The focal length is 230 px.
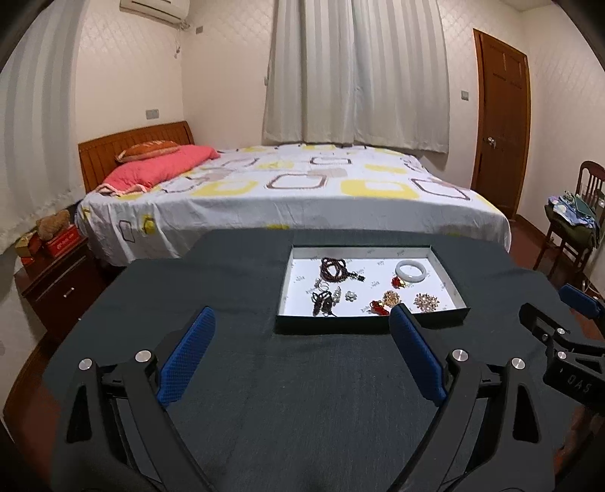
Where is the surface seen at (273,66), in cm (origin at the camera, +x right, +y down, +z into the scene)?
(-25.1, -152.4, 156.6)

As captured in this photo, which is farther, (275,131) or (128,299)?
(275,131)

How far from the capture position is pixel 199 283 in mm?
449

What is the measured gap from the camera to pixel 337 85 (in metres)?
1.586

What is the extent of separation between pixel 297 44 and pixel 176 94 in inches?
48.91

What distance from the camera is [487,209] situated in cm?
61.6

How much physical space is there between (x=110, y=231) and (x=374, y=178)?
1.213m

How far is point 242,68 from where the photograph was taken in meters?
1.637

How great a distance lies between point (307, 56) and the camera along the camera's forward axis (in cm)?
145.5

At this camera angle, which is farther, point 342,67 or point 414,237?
point 342,67

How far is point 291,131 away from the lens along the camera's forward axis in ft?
6.095

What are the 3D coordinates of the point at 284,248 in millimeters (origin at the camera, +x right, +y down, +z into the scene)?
(-45, 10, 570)

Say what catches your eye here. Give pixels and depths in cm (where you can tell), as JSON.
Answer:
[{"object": "dark red bead string", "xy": [335, 268]}, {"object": "pale jade bangle", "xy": [411, 271]}, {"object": "nightstand", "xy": [57, 280]}, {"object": "bed", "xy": [287, 189], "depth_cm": 78.3}, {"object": "dark cloth-covered table", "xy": [303, 397], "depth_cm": 25.0}, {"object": "shallow dark box tray", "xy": [371, 324], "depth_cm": 32.8}]

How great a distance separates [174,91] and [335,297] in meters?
2.405

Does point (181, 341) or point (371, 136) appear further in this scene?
point (371, 136)

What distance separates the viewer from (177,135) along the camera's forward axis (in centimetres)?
180.5

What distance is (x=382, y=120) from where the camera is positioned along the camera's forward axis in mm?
1661

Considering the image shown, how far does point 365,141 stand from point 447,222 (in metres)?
1.419
